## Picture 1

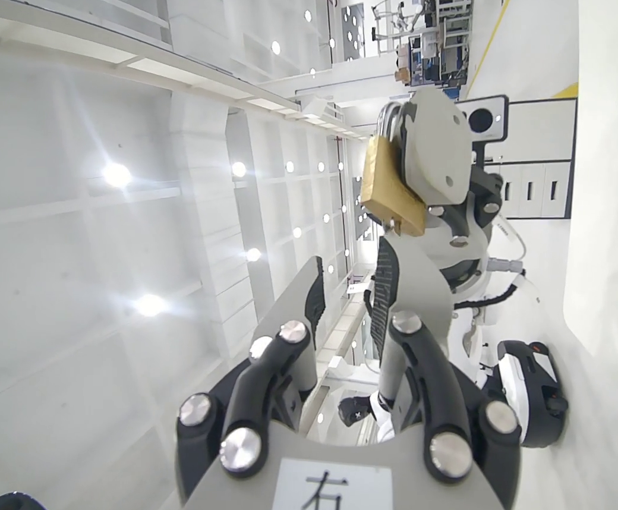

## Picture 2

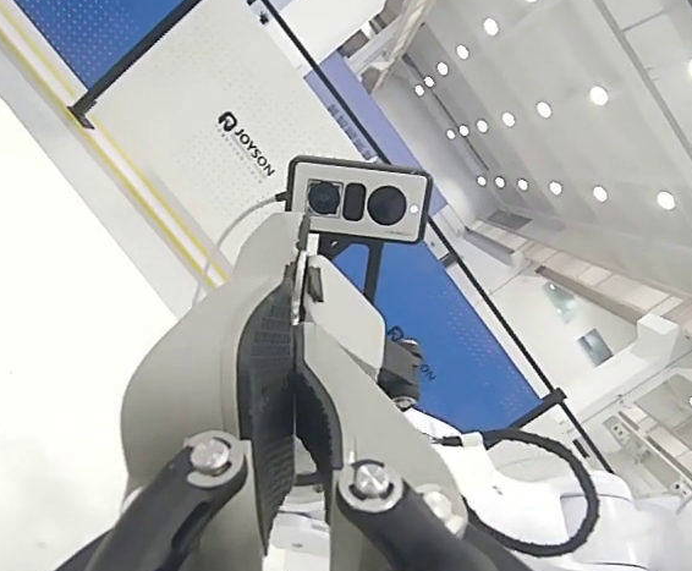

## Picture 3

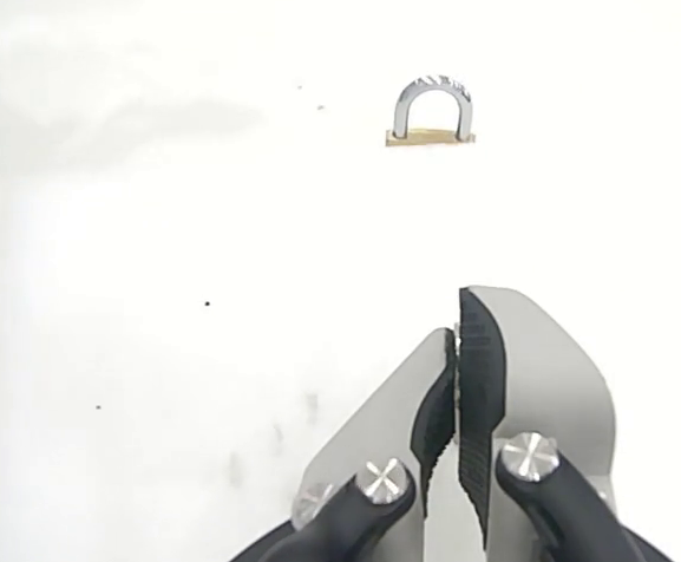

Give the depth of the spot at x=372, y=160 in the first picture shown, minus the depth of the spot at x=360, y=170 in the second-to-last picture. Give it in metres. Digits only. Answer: -0.12
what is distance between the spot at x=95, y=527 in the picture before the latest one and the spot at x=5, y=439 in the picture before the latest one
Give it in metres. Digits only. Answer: 0.08
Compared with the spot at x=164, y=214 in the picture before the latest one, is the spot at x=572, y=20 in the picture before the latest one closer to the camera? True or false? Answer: False.
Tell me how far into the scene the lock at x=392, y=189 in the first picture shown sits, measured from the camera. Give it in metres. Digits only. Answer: 0.15
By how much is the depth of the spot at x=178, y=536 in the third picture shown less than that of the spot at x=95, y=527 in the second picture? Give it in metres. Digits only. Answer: 0.17
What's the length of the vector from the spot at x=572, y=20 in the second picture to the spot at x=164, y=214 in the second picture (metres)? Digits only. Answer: 4.51
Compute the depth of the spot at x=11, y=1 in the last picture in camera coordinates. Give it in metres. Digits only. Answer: 0.43
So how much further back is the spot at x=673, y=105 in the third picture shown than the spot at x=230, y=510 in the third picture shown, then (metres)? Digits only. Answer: 0.16
